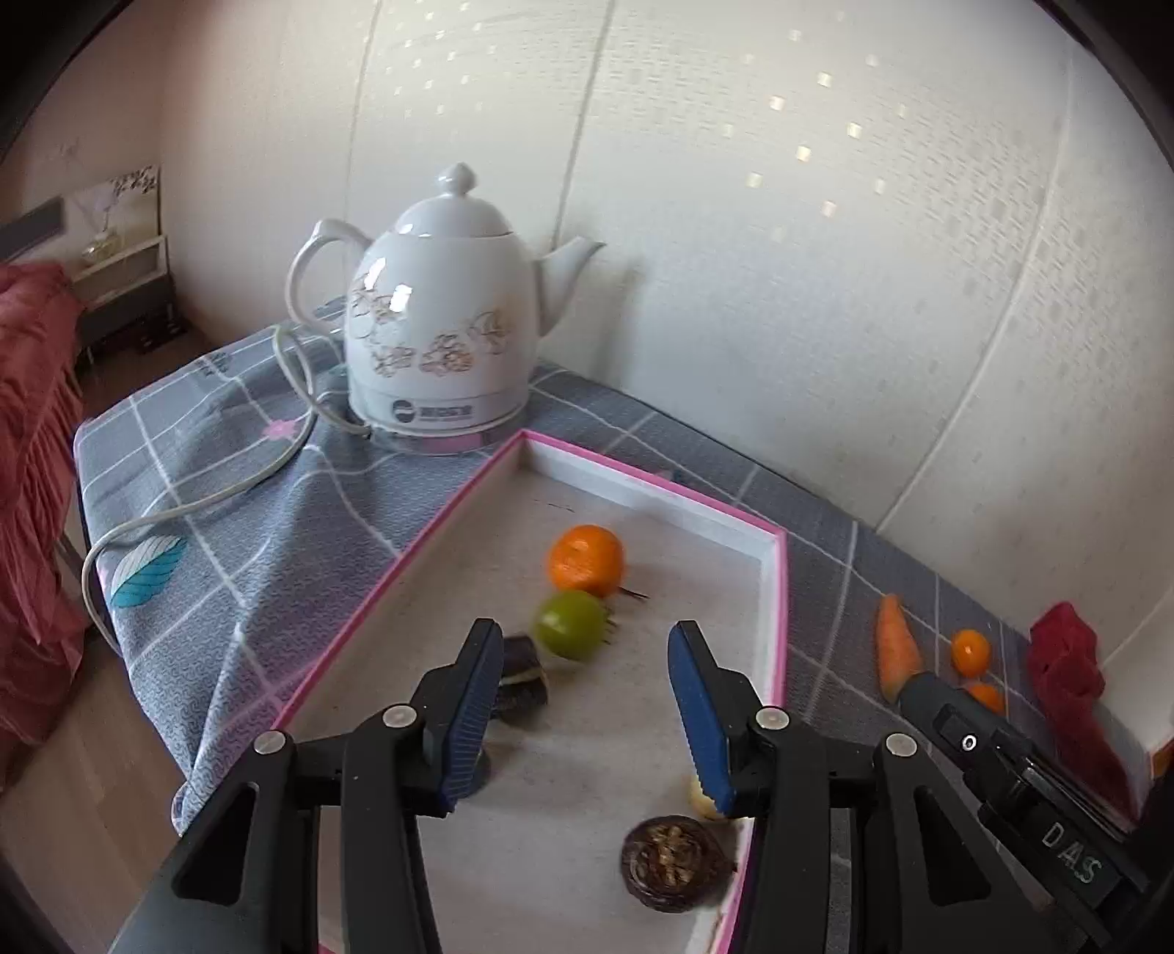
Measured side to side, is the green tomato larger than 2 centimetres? Yes.
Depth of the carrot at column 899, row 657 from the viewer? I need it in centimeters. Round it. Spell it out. Twenty-two centimetres.
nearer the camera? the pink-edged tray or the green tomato The pink-edged tray.
